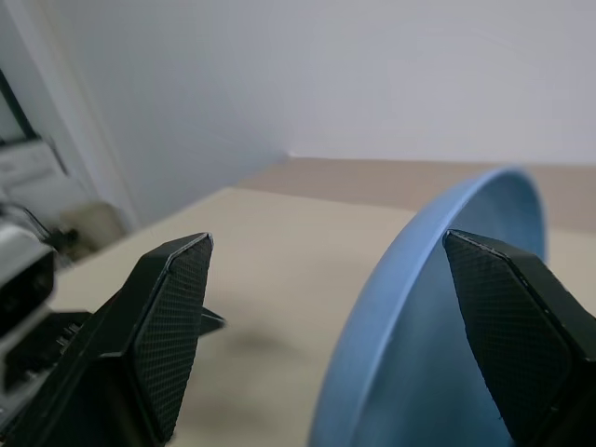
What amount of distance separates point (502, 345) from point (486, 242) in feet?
0.075

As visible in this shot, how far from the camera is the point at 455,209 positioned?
3.93 inches

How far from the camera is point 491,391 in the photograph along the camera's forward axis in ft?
0.256

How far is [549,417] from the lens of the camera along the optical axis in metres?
0.061

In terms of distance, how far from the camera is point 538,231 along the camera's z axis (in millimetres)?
151

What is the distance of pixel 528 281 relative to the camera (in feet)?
0.224

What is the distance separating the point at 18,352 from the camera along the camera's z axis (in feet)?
0.604

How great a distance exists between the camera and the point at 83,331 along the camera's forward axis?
0.061m

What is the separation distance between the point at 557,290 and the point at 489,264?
13mm

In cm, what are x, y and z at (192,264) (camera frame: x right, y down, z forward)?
(-2.4, 1.0, 8.6)

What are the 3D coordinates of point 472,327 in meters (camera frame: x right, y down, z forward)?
(0.041, 0.024, 0.084)

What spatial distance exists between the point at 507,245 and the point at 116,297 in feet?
0.265

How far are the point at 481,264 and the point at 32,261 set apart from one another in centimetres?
20.1

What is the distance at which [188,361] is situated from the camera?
0.080m

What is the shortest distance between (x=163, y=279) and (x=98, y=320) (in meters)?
0.013

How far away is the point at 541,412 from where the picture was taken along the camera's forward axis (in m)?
0.063

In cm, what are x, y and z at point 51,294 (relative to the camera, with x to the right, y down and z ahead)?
(-13.6, 4.0, 20.5)

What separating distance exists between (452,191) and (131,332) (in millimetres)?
91
